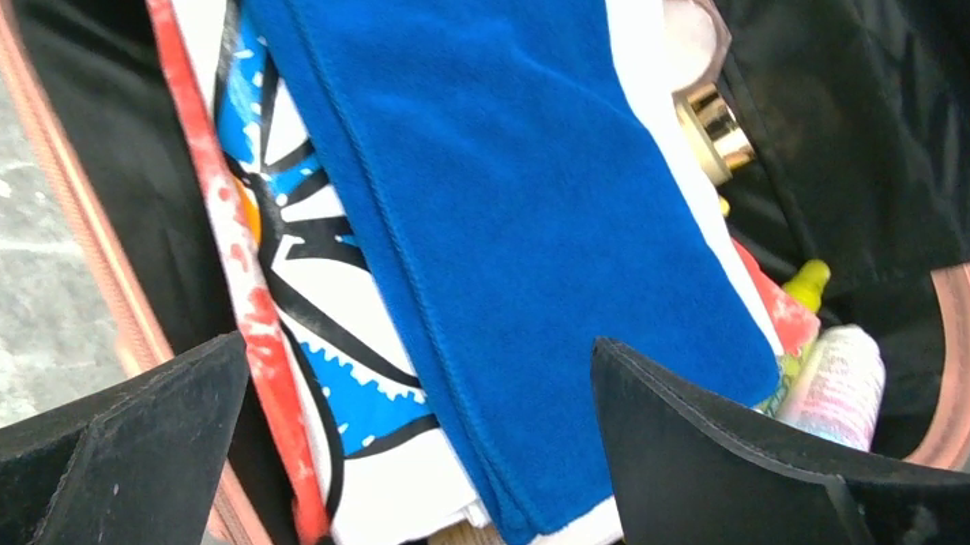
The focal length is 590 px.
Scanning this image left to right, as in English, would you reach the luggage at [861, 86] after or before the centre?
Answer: After
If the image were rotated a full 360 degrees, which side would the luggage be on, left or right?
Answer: Right
